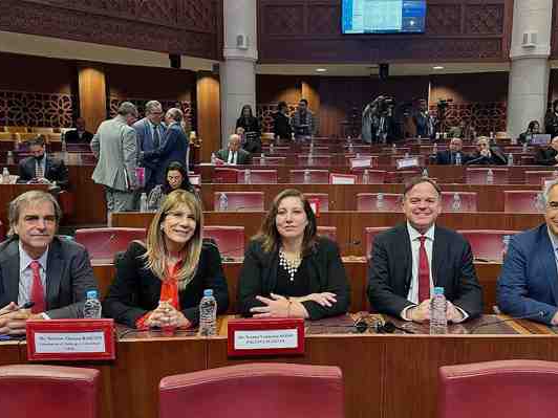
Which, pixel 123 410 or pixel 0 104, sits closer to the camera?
pixel 123 410

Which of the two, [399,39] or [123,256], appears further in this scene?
[399,39]

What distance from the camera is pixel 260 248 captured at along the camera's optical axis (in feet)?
7.79

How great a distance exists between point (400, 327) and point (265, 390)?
2.62 feet

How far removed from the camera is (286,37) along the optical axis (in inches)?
491

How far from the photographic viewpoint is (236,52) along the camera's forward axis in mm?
11926

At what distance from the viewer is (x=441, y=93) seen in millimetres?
15922

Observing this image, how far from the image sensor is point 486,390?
122 cm

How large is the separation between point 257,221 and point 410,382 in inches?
109

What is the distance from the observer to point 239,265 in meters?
2.98

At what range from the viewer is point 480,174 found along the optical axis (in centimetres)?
646

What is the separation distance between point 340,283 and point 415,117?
1038cm

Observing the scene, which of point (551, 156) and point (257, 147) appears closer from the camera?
point (551, 156)

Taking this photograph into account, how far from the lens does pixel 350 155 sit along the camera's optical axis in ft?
27.2

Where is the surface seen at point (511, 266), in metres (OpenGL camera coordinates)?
(1.00, -0.25, -2.21)

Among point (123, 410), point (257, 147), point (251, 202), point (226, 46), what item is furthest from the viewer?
point (226, 46)

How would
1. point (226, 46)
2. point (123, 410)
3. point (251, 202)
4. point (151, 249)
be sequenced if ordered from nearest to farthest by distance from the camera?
1. point (123, 410)
2. point (151, 249)
3. point (251, 202)
4. point (226, 46)

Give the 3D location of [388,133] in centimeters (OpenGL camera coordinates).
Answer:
(232, 160, -1095)

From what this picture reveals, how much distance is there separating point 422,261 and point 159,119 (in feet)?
12.7

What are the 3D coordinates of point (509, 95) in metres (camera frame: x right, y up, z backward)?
(5.35, 2.63, -11.94)

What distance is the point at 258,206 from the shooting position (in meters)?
4.70

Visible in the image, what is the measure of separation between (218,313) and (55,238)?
30.9 inches

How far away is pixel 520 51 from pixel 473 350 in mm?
11646
